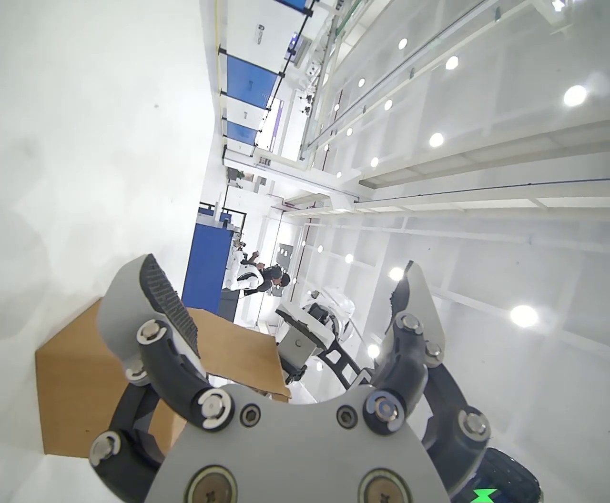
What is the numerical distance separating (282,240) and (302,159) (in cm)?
326.6

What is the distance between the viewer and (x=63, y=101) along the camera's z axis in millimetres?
99

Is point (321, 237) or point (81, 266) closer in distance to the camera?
point (81, 266)

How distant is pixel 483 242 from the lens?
6284mm

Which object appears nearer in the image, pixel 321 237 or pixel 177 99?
pixel 177 99

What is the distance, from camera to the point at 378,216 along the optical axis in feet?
27.875

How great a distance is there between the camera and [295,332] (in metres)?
0.269

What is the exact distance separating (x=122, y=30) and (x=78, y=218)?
0.120 meters

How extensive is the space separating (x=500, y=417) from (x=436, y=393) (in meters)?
8.152

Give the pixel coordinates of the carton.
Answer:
[71,372]

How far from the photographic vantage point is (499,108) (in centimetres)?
413.4

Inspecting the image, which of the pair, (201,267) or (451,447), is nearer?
(451,447)

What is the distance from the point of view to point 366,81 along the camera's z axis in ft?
20.256

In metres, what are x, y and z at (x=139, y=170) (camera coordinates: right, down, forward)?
(-0.149, -0.083, 0.209)

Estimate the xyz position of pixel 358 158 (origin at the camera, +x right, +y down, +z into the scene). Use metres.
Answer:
(2.199, -3.530, 8.006)

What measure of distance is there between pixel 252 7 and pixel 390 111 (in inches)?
215.17

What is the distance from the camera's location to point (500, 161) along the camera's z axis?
15.603 feet

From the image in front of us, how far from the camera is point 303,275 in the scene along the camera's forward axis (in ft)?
32.861
